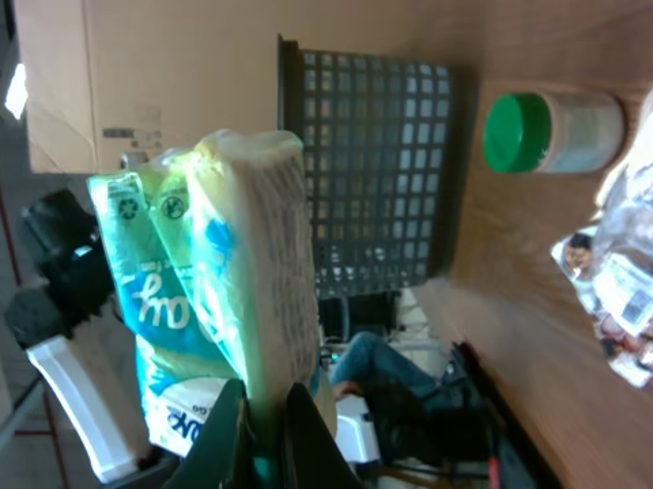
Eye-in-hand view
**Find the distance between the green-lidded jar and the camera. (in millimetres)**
348 mm.

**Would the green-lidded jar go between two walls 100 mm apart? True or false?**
True.

